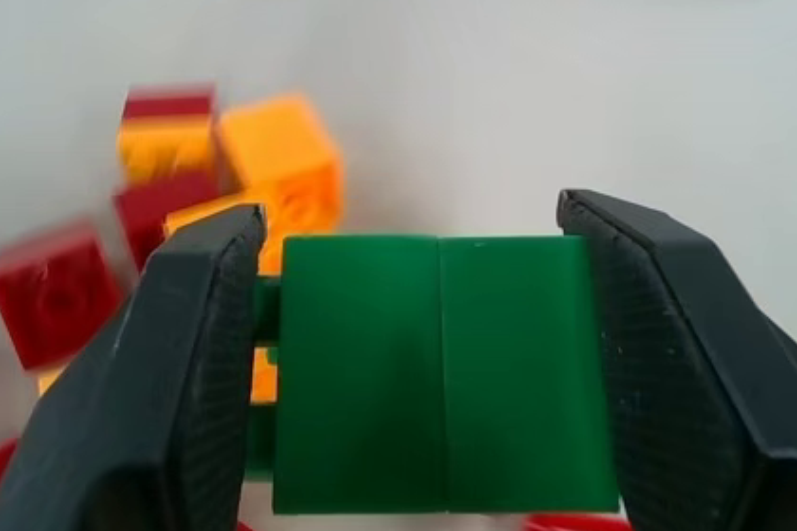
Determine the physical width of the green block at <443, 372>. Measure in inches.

1.5 in

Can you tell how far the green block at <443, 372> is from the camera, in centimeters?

8.5 cm

